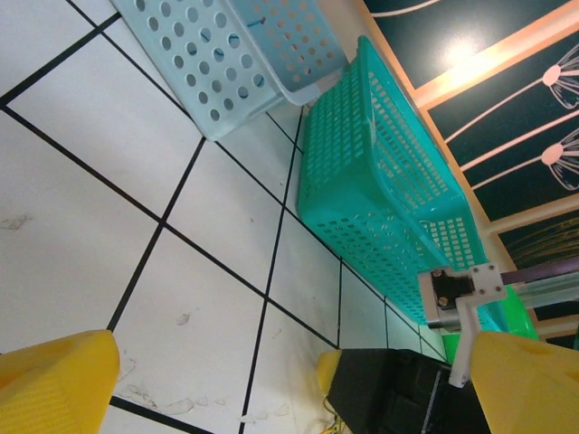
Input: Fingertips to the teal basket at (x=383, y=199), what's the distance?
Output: About 20.8 cm straight-line.
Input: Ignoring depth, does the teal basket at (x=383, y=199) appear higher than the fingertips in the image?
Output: Yes.
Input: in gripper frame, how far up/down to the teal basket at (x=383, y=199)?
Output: Move 3.9 cm down.
